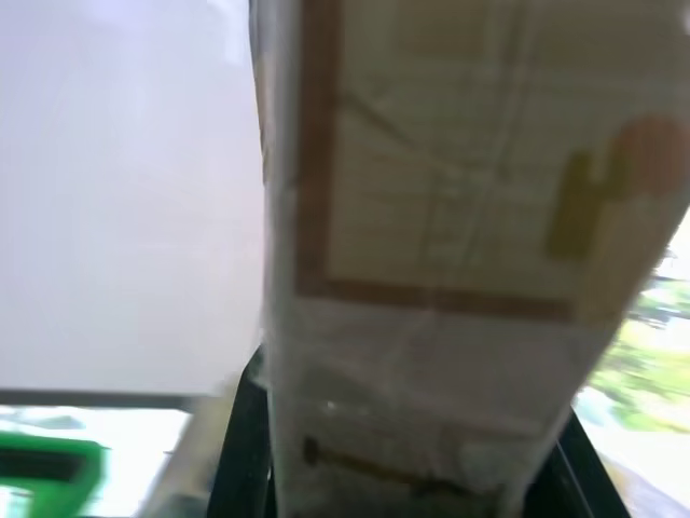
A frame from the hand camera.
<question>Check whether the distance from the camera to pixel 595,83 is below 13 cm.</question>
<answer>yes</answer>
